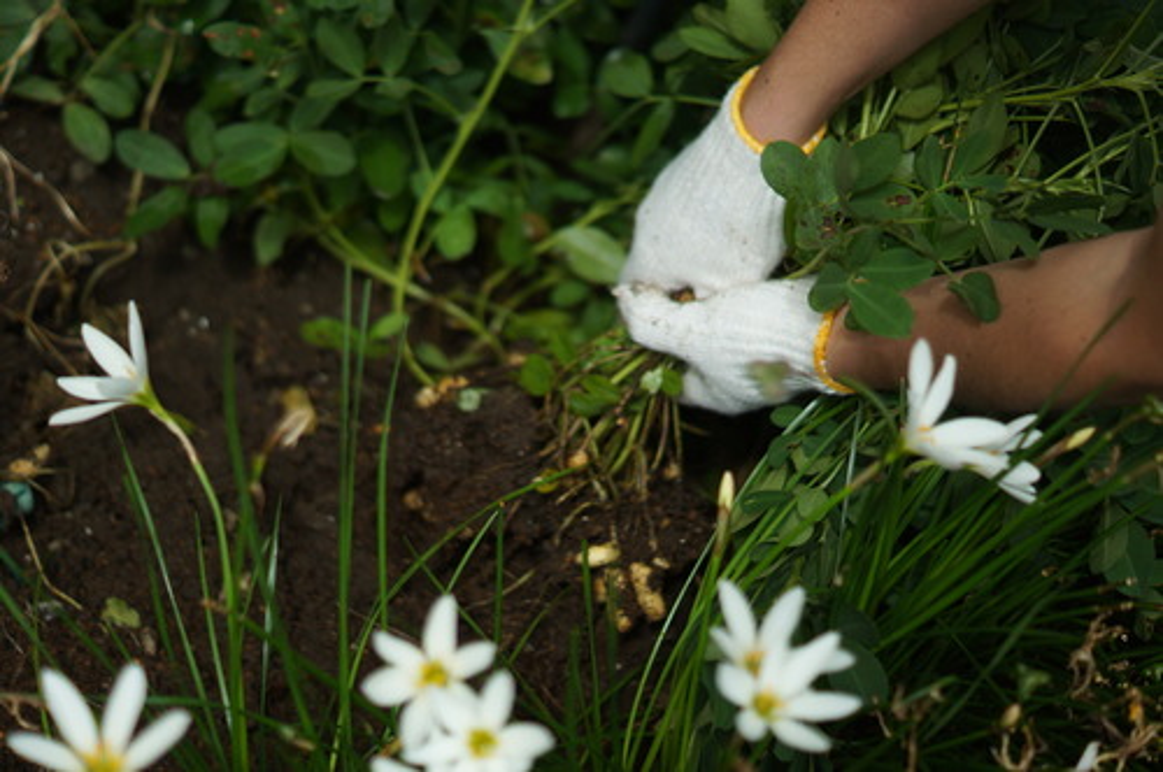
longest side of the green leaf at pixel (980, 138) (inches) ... 1.7
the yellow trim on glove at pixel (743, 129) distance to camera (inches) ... 34.7
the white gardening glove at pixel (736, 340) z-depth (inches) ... 34.2
